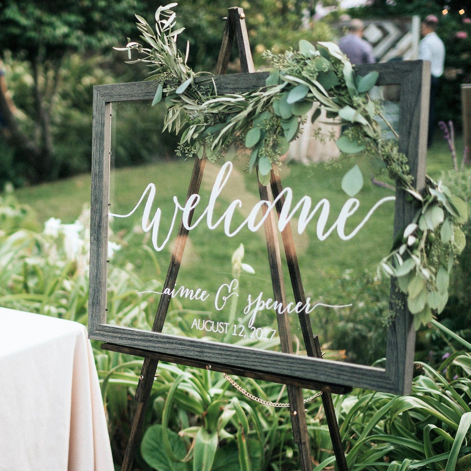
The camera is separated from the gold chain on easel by 155 cm.
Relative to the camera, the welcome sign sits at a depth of 145 cm.
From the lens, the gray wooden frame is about 135 cm away.
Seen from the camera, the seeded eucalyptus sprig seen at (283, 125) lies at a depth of 128 cm.
